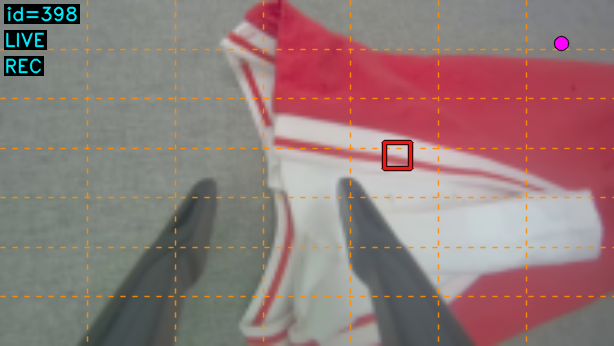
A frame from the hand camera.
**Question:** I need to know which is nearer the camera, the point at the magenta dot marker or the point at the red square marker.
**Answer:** The point at the red square marker

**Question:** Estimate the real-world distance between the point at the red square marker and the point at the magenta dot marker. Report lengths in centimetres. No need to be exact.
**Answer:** 20 centimetres

